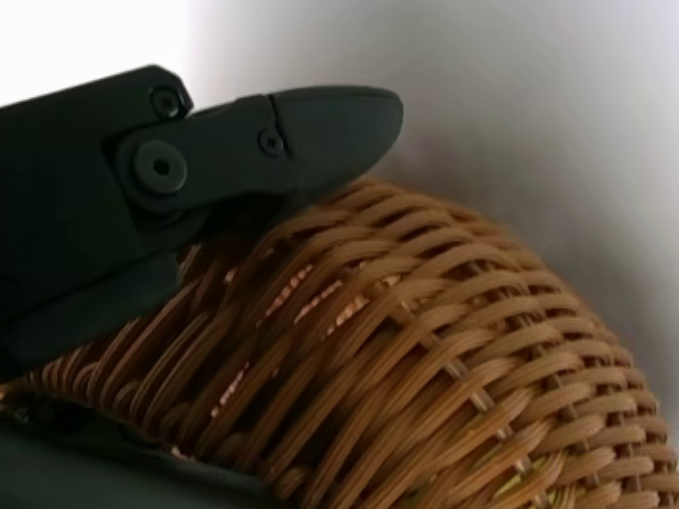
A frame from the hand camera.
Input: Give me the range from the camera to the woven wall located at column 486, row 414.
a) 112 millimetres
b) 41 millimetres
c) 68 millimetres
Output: a
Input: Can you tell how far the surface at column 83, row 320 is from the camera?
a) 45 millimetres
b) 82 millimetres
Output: b
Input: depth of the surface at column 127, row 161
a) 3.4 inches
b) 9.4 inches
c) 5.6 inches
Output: a
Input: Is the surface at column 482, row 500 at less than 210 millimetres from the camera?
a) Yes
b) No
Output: a
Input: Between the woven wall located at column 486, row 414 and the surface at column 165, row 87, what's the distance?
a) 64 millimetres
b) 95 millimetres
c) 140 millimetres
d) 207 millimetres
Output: a
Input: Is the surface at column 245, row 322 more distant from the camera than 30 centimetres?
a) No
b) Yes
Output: a
